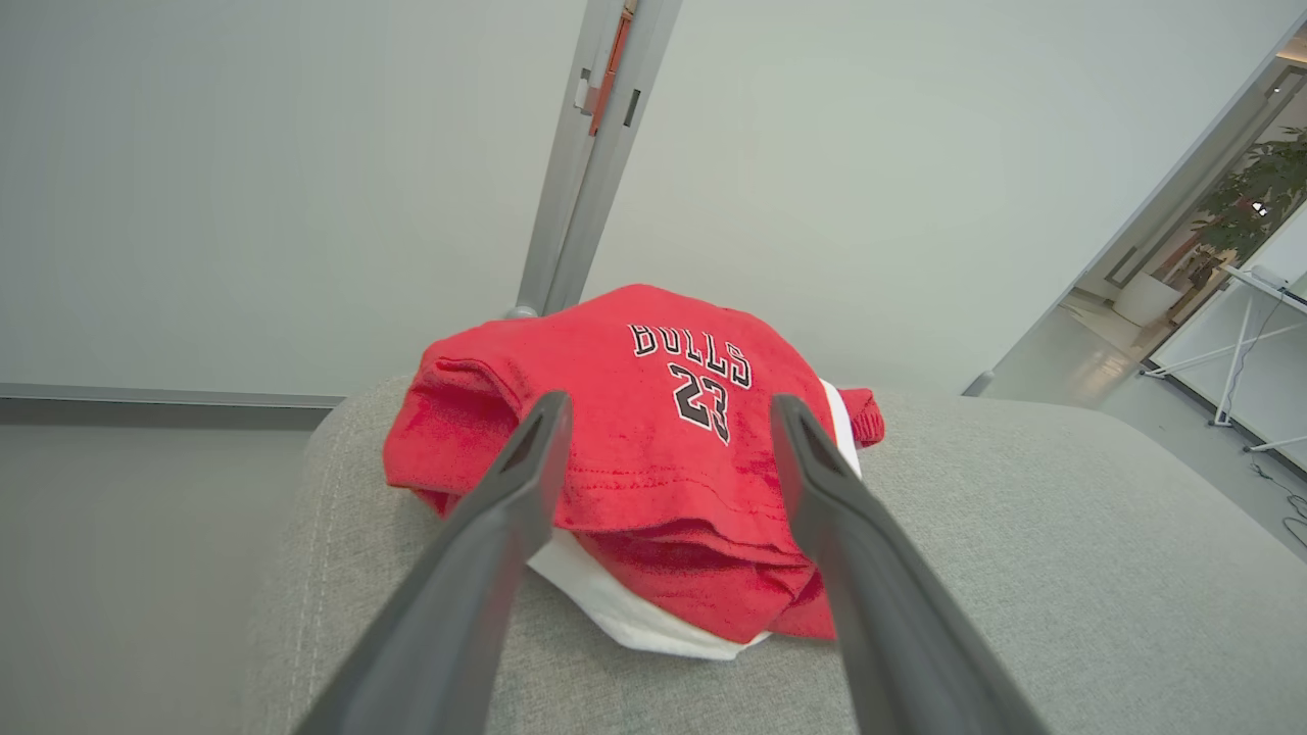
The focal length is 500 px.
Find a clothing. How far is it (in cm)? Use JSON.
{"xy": [655, 479], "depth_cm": 16.2}
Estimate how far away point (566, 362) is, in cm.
18.3
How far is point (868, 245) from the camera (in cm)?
72.9
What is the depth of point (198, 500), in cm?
52.0
